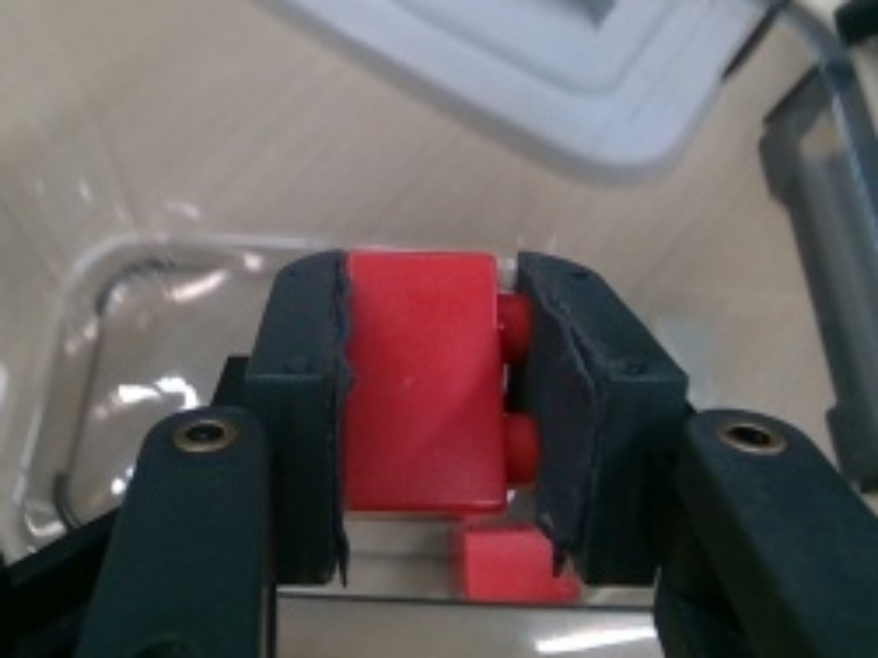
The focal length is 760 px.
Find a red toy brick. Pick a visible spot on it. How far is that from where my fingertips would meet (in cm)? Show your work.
Where the fingertips would meet: pixel (431, 331), depth ≈ 11.4 cm
Red toy brick: pixel (425, 383), depth ≈ 9.7 cm
Forward = object depth − fingertip depth = 9.7 − 11.4 = -1.7 cm
Right of the fingertips ≈ -0.2 cm
Down from the fingertips ≈ 0.6 cm
Total distance = √(forward² + right² + down²) = √((-1.7)² + (-0.2)² + 0.6²) = 1.8 cm
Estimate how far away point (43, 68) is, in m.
0.219
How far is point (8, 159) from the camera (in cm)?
23.3
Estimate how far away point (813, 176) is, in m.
0.180
